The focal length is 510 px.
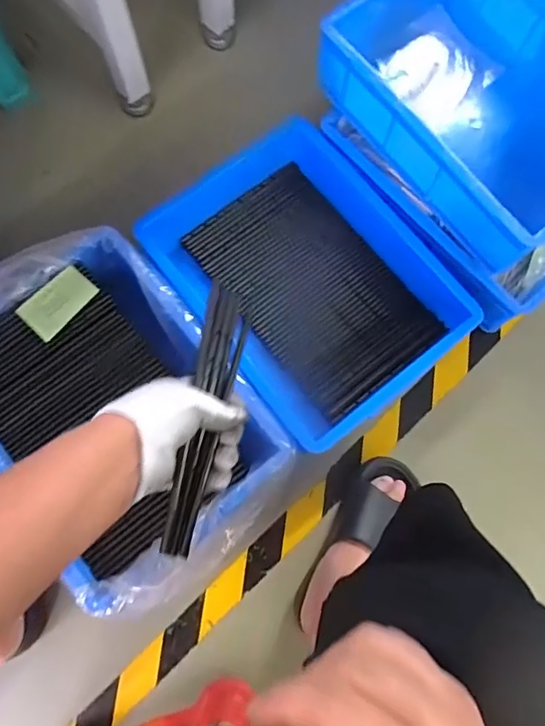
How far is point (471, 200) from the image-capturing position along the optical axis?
0.65m

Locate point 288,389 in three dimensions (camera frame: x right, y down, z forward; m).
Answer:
(0.022, 0.036, 0.708)

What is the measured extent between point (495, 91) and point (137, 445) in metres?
0.75

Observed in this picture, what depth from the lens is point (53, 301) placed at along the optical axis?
26.50 inches

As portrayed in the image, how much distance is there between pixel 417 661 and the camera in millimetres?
219

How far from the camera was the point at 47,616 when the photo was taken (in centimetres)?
69.3

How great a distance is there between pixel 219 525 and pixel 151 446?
1.068 ft

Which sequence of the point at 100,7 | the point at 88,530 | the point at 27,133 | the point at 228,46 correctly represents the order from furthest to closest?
the point at 228,46, the point at 27,133, the point at 100,7, the point at 88,530

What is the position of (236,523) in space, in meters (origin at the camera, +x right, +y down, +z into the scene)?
(-0.048, 0.212, 0.674)

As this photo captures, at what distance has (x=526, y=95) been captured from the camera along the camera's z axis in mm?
740

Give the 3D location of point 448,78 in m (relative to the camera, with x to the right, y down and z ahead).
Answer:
(0.263, -0.425, 0.760)

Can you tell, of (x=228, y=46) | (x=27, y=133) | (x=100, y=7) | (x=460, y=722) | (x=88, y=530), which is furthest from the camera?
(x=228, y=46)

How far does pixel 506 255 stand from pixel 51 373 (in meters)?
0.61

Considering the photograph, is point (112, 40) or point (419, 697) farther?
point (112, 40)

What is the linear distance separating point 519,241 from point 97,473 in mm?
549

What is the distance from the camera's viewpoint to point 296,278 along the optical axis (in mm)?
803

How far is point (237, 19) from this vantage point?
89.5 cm

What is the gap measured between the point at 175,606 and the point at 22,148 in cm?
74.3

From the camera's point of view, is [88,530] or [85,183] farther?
[85,183]

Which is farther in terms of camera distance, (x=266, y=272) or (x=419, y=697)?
(x=266, y=272)

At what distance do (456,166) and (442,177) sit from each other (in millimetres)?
25

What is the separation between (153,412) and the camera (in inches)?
13.50

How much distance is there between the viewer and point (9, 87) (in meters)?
0.81
